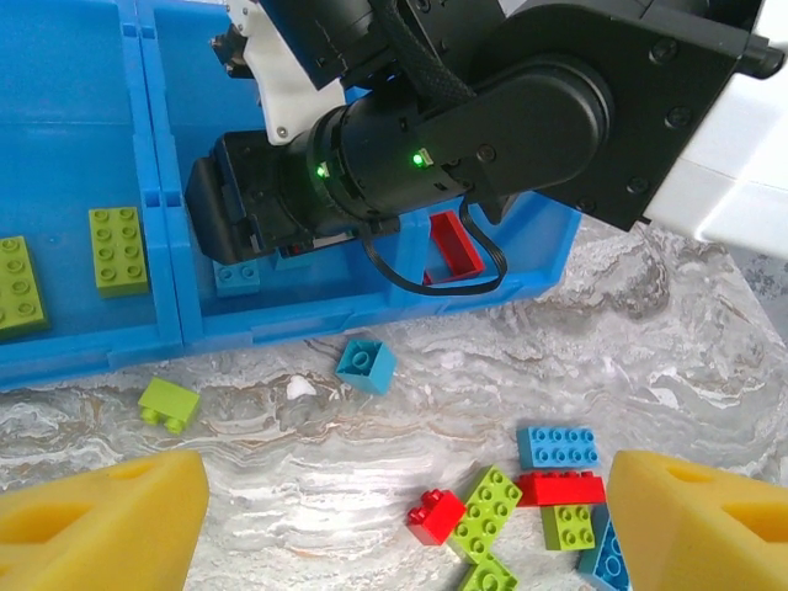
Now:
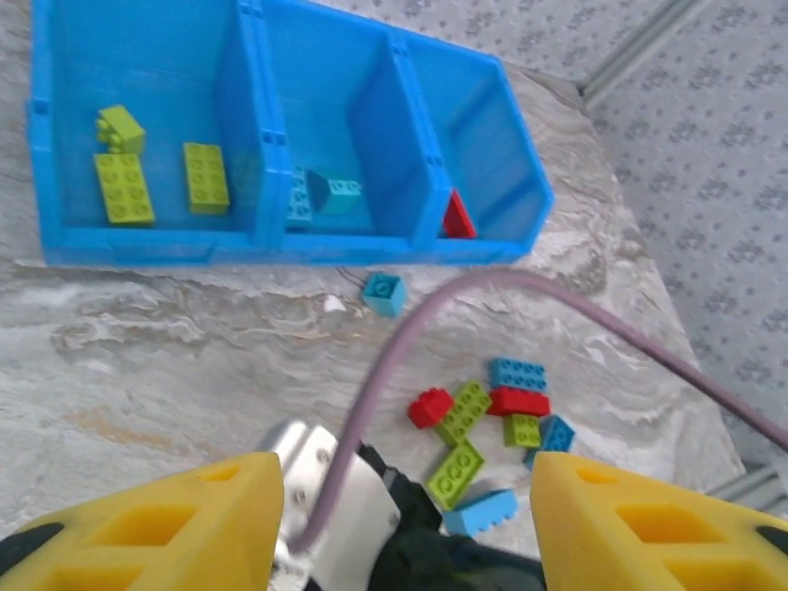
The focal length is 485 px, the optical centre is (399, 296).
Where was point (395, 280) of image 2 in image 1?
[377, 346]
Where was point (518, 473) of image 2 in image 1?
[567, 586]
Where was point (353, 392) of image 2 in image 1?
[330, 505]
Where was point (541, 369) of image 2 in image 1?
[588, 435]
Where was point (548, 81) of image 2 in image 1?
hidden
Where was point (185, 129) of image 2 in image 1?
[95, 192]
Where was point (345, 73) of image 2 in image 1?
hidden
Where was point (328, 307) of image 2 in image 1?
[292, 393]
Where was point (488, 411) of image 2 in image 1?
[519, 504]
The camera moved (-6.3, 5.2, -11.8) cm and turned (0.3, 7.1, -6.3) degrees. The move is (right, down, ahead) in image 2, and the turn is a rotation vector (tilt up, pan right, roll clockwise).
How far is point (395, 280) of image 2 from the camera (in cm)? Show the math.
Same point in image 1: (377, 346)
Lens distortion: small
With the camera's turn undone = (377, 346) rotated by (-0.3, -7.1, 6.3) degrees = (311, 343)
Parallax in x = 311 - 395 = -84 px
Pixels from centre = 311 - 399 = -88 px
Depth = (focal length * move right - pixels from centre * move ahead) / parallax = (485 * (-6.3) - (-88) * (-11.8)) / (-84) = (-3055.5 - 1038.4) / (-84) = -4093.9 / (-84) = 48.7 cm
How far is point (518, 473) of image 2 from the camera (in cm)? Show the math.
Same point in image 1: (567, 586)
Lens distortion: small
With the camera's turn undone = (567, 586) rotated by (-0.3, -7.1, 6.3) degrees = (471, 594)
Parallax in y = 594 - 473 = 121 px
Pixels from centre = 594 - 296 = 298 px
Depth = (focal length * move down - pixels from centre * move ahead) / parallax = (485 * 5.2 - 298 * (-11.8)) / 121 = (2522 - (-3516.4)) / 121 = 6038.4 / 121 = 49.9 cm
